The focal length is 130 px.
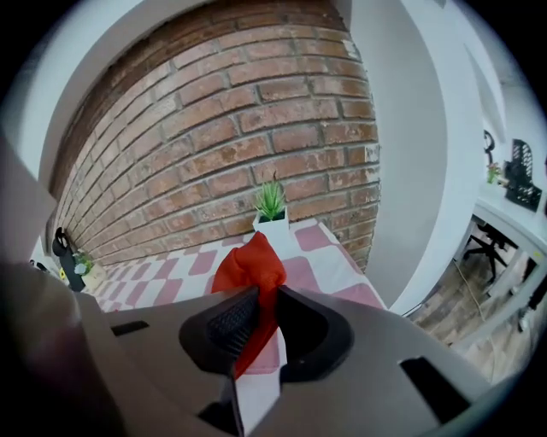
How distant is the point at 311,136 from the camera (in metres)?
0.258

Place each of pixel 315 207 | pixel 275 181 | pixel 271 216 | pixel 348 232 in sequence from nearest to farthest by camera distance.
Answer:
pixel 271 216 < pixel 275 181 < pixel 315 207 < pixel 348 232

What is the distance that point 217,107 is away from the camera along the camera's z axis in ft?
0.706

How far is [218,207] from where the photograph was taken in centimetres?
32.3

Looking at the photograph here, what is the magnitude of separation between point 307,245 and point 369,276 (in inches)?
16.42

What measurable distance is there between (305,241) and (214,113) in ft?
1.139

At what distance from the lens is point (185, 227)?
341mm

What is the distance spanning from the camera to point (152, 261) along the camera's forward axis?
35.0cm

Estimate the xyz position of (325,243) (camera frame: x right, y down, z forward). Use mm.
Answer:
(112, 42, 248)

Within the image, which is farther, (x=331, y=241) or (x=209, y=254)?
(x=209, y=254)

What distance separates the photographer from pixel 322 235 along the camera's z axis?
27.2 centimetres

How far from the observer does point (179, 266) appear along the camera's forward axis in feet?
0.972

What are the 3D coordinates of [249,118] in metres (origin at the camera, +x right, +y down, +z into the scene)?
(-0.045, -0.229, 0.234)

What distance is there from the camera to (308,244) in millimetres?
259

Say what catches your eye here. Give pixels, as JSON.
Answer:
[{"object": "bunched red cuff", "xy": [249, 265]}]

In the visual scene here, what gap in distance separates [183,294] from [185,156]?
30.9cm

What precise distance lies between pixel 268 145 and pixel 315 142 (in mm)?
111

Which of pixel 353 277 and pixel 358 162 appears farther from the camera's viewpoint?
pixel 358 162
